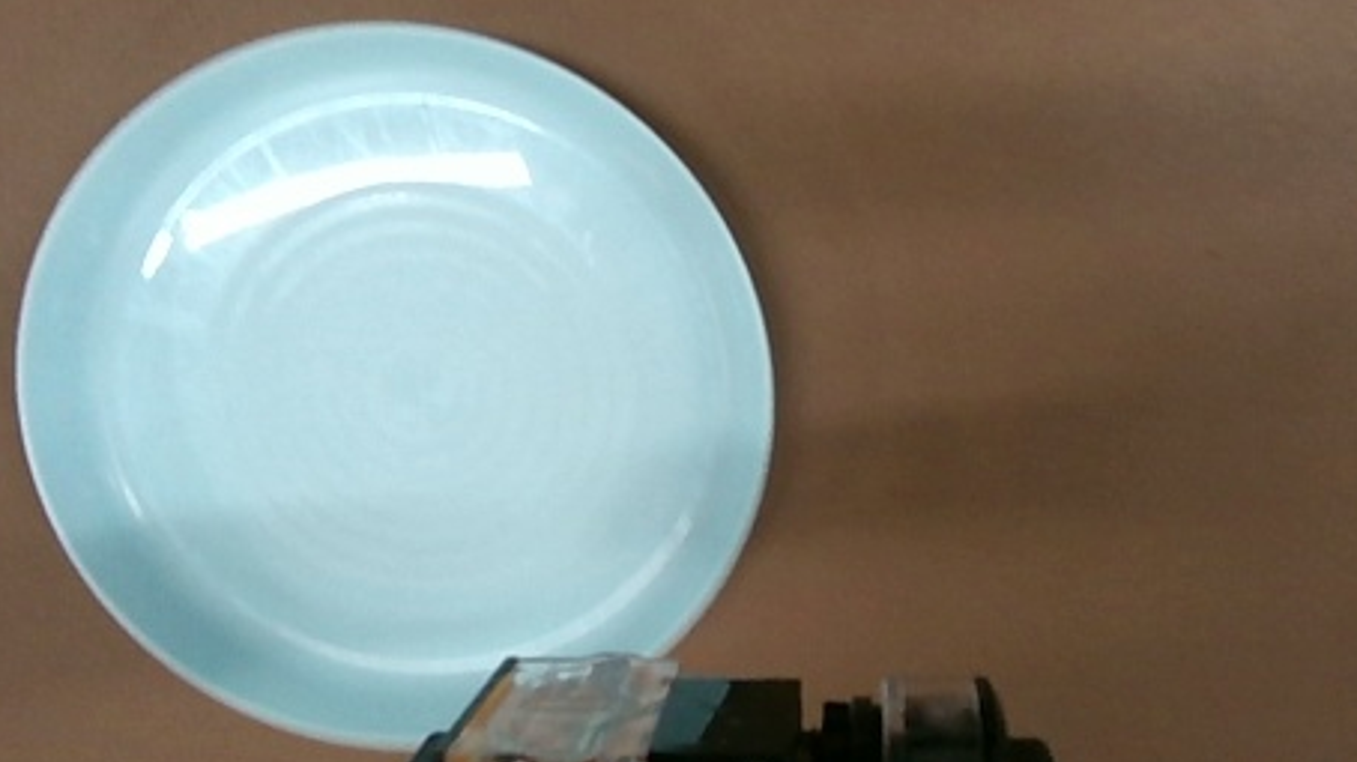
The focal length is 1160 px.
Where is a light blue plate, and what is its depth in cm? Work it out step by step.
Pixel: (396, 366)
Edges: (42, 500), (732, 247)
Span in the image = sqrt((732 - 42)^2 + (500 - 247)^2) = 735 px
True span: about 18.3 cm
Depth = focal length * true span / span in the image = 1160 * 18.3 / 735 = 28.9 cm
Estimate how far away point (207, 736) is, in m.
0.32
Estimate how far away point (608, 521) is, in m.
0.31
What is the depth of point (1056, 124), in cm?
31.4
